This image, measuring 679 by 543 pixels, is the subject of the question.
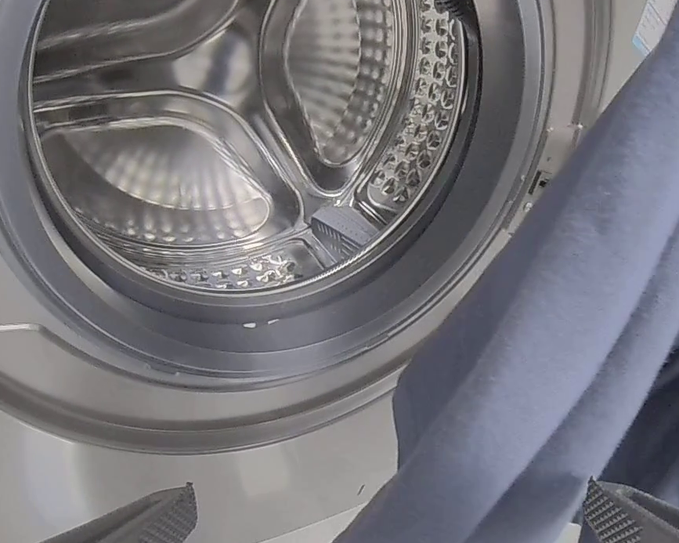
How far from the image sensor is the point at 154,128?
42.7cm

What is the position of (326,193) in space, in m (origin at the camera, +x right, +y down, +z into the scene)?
(-0.018, -0.107, 0.555)

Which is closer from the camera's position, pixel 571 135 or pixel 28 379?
pixel 28 379

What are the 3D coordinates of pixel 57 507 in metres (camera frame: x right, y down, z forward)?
(-0.210, 0.168, 0.239)

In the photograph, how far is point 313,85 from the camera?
481 millimetres

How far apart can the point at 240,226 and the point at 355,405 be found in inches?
11.77

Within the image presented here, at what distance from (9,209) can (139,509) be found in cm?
14.0

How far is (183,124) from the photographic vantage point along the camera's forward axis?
43.7 cm

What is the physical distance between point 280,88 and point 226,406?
0.357 m

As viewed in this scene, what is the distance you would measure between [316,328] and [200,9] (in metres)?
0.338

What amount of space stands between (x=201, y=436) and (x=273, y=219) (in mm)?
336

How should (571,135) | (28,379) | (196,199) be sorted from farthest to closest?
(196,199) > (571,135) > (28,379)

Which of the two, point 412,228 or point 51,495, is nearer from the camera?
point 51,495

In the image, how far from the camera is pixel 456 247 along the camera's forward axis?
0.303 m

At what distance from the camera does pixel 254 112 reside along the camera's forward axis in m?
0.458

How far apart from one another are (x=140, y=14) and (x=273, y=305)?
1.039 feet

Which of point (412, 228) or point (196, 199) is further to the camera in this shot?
point (196, 199)

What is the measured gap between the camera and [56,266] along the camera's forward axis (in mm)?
172

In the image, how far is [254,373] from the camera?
266 mm

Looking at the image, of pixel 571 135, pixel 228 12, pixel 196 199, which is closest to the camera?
pixel 571 135

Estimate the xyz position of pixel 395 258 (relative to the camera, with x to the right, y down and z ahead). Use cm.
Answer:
(4.7, -1.2, 34.4)

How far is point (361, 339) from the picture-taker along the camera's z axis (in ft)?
0.990

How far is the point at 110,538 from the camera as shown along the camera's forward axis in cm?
6.6
